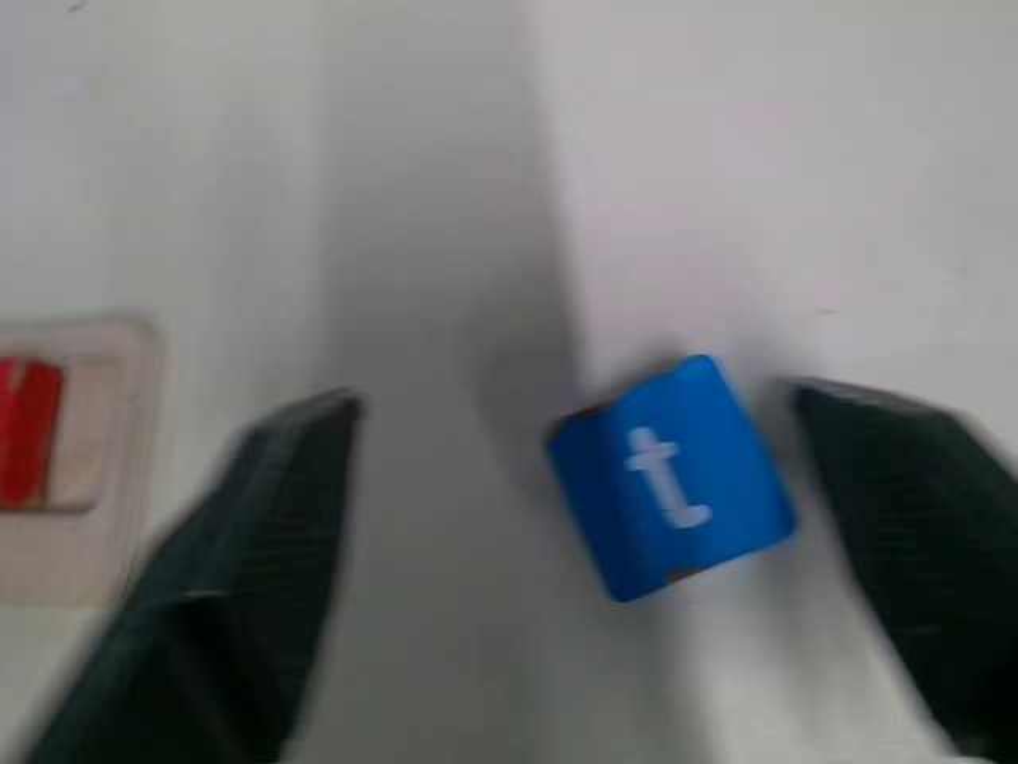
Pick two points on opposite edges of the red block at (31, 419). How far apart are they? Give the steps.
Actual size ≈ 3.2 cm
Edge pixels: (31, 360), (31, 505)
Apparent size = 505 - 360 = 145 px
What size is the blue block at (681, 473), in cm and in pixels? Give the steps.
Actual size ≈ 3.1 cm
Edge pixels: (576, 522), (759, 438)
Apparent size = √((759 - 576)² + (522 - 438)²) = 201 px
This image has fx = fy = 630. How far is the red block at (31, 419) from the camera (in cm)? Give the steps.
Depth = focal length × actual size / apparent size = 630 × 3.2 / 145 = 13.9 cm
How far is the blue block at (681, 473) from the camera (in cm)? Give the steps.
Depth = focal length × actual size / apparent size = 630 × 3.1 / 201 = 9.7 cm
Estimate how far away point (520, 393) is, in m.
0.113
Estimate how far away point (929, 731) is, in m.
0.088
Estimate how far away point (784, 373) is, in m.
0.108
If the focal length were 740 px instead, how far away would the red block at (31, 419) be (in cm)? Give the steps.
Depth = focal length × actual size / apparent size = 740 × 3.2 / 145 = 16.3 cm
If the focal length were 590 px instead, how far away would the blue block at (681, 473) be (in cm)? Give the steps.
Depth = focal length × actual size / apparent size = 590 × 3.1 / 201 = 9.1 cm
